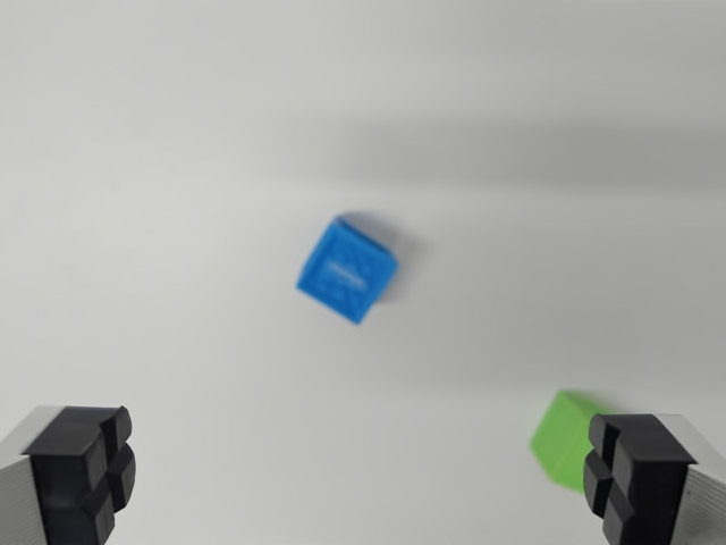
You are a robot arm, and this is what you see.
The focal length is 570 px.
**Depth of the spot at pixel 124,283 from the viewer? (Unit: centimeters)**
~44.8 cm

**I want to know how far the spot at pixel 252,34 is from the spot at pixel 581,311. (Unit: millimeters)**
~328 mm

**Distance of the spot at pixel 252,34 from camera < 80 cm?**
Yes

